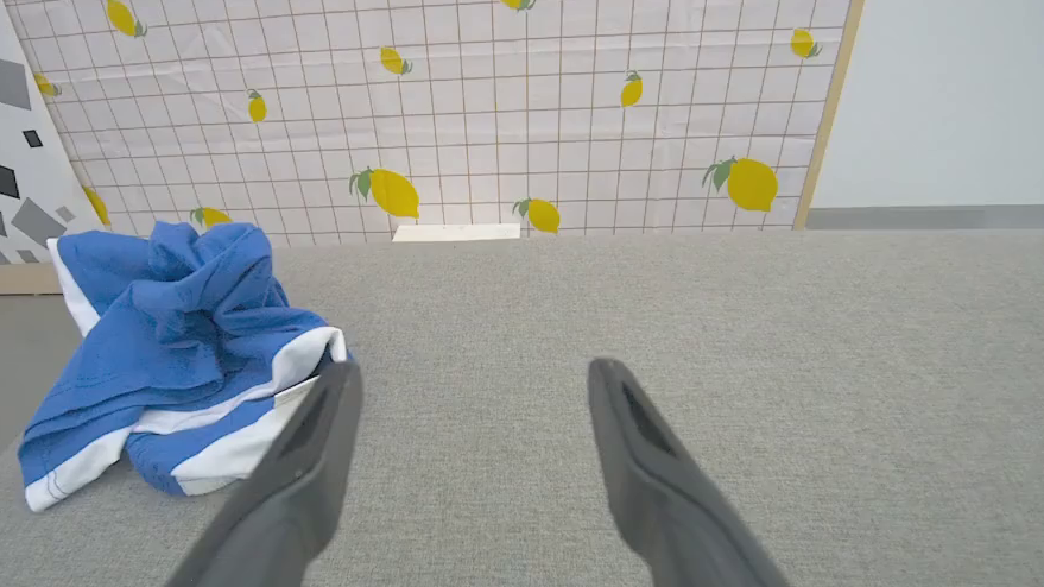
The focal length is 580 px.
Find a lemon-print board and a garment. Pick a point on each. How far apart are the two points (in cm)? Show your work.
Lemon-print board: pixel (334, 87), depth ~ 89.7 cm
Garment: pixel (181, 386), depth ~ 30.8 cm
Offset across the image ~ 41.5 cm
Depth offset = 89.7 - 30.8 = 58.9 cm
Distance = sqrt(offset across the image**2 + depth offset**2) = sqrt(41.5**2 + 58.9**2) = 72.1 cm
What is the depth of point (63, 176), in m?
1.035
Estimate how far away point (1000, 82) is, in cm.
95.4
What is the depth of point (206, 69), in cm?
89.9
